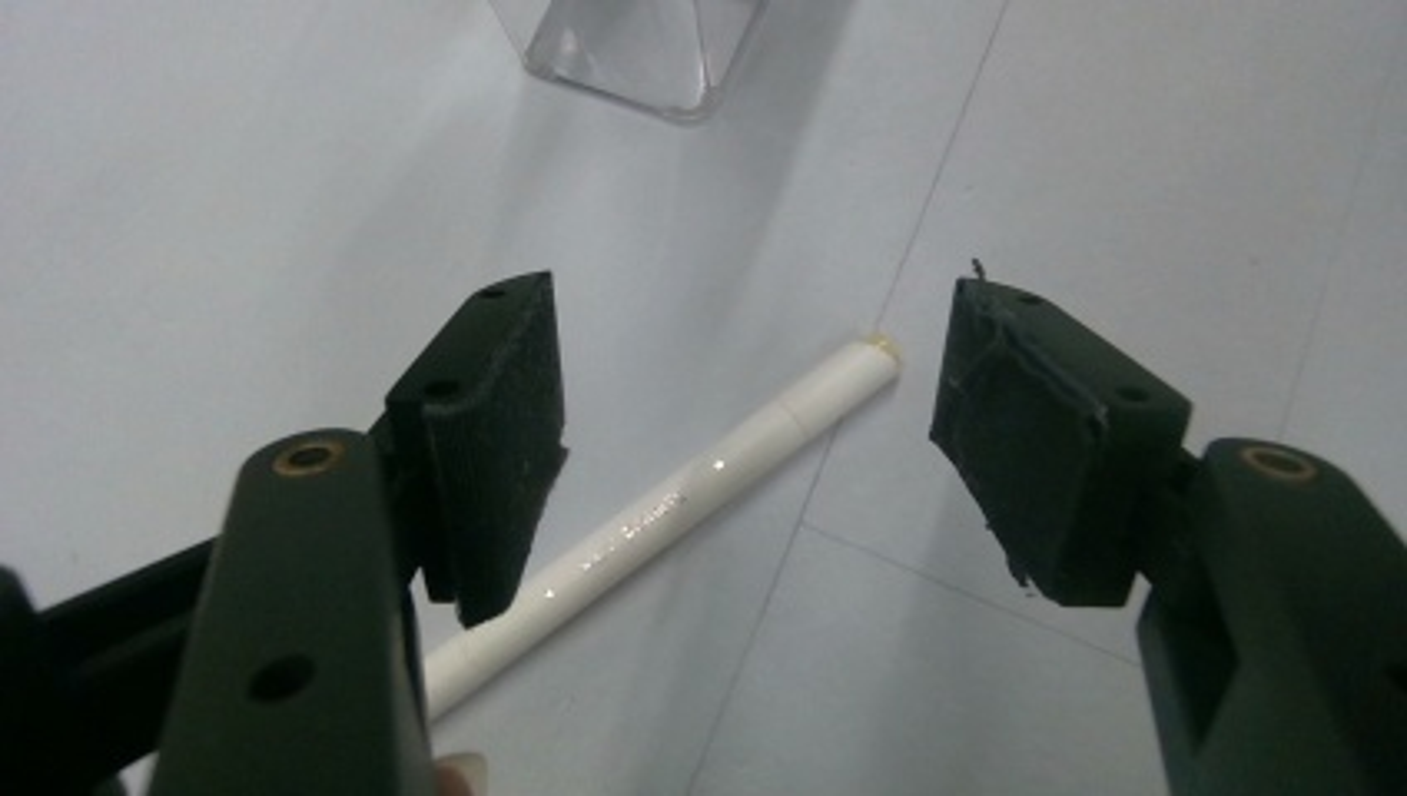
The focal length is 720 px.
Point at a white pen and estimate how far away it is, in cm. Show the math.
Position in the image: (665, 512)
Edges: (639, 501), (673, 546)
Size in pixels = sqrt((673 - 639)^2 + (546 - 501)^2) = 56 px
True size ≈ 1.3 cm
Distance from the camera = focal length * true size / size in pixels = 720 * 1.3 / 56 = 16.7 cm
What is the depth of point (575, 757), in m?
0.162
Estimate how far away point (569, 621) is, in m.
0.168
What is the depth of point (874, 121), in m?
0.186
